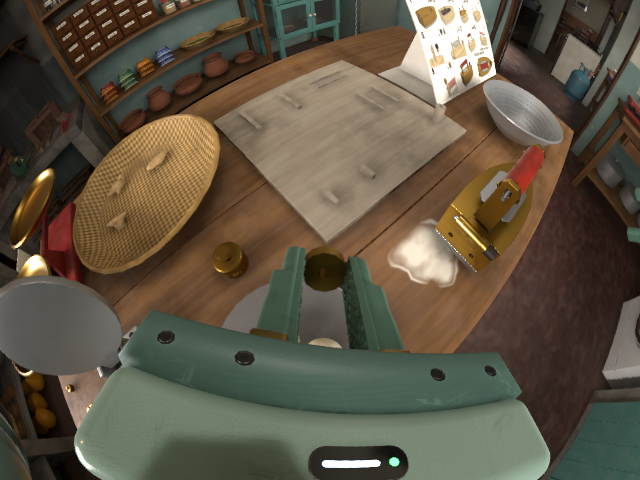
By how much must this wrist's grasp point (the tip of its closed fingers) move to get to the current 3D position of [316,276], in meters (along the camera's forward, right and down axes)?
(-0.006, -0.005, 0.005)

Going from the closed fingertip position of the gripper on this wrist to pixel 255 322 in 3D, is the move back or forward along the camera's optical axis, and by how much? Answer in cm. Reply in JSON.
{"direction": "forward", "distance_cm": 17.5}

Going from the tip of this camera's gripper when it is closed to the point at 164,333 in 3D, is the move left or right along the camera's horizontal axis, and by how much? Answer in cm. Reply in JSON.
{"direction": "left", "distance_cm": 4.1}

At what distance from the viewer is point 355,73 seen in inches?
22.17

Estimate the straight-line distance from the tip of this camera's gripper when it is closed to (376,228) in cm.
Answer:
24.8

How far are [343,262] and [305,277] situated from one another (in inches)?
0.92

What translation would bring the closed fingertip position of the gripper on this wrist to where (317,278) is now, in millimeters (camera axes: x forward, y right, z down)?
(-6, -4, 6)

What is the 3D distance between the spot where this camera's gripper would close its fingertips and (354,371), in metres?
0.10

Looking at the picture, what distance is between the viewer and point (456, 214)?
11.99 inches

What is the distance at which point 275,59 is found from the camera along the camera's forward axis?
2130 millimetres

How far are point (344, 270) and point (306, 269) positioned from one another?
0.02 metres

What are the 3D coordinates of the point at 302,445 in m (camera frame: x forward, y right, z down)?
(0.036, -0.003, 0.037)

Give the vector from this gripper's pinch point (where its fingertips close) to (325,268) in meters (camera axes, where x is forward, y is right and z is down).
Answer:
(0.004, 0.001, 0.002)

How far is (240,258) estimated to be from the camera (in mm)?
340

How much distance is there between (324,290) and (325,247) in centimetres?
2.6

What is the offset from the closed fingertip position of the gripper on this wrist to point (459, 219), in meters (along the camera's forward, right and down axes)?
(0.135, 0.170, -0.041)

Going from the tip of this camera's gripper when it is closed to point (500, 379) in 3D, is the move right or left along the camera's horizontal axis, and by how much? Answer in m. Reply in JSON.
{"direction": "right", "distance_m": 0.052}

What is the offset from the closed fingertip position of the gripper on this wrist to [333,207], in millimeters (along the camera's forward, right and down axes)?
(238, 18, -65)

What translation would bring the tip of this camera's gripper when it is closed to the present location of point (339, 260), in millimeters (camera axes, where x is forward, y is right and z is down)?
(-10, 8, -4)

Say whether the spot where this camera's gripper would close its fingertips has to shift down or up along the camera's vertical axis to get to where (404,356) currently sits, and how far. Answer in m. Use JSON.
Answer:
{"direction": "down", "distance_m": 0.017}
